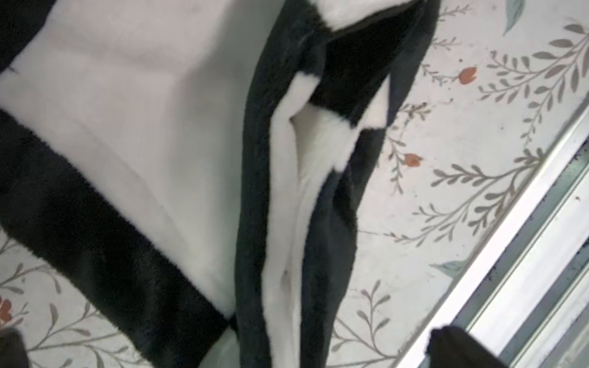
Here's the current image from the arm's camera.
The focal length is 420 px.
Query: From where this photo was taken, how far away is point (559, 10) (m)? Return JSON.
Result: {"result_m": 0.20}
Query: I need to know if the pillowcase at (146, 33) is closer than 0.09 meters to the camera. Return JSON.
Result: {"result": false}
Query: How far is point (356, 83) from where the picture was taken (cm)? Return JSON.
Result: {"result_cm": 15}
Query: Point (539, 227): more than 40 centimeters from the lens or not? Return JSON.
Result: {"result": false}
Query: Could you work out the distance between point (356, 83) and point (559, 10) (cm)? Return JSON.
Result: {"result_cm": 11}
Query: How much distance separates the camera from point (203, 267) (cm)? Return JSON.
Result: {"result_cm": 19}
